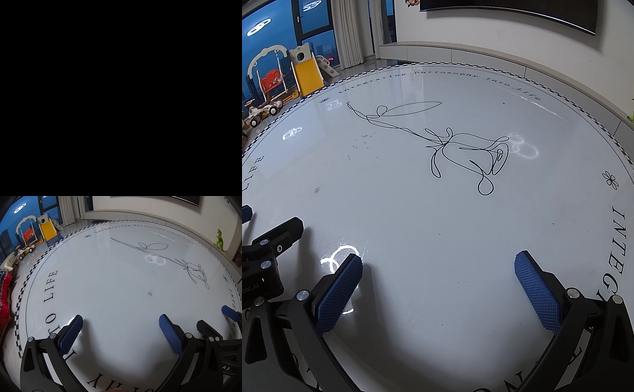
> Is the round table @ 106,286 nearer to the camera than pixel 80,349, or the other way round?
Pixel 80,349
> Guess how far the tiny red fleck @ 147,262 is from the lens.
7.1 inches
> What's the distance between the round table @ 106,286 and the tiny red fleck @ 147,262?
3.9 inches
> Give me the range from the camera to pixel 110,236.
10.2 inches
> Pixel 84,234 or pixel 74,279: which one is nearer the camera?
Pixel 74,279
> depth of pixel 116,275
6.3 inches
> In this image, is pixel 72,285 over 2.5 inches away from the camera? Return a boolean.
True
